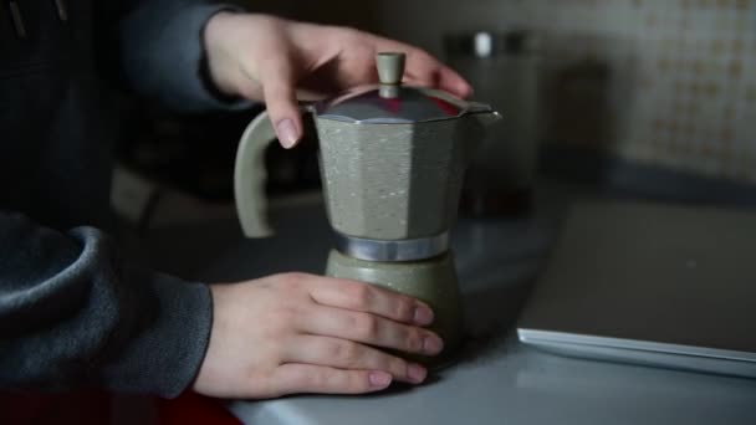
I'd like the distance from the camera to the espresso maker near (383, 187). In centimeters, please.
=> 72.9 centimeters
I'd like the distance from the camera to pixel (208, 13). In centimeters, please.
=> 92.6 centimeters
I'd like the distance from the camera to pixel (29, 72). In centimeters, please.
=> 84.2 centimeters
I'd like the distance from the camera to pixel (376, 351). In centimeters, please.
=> 74.2 centimeters
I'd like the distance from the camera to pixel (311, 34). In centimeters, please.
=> 86.5 centimeters
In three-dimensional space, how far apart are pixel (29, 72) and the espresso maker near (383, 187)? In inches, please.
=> 11.3 inches
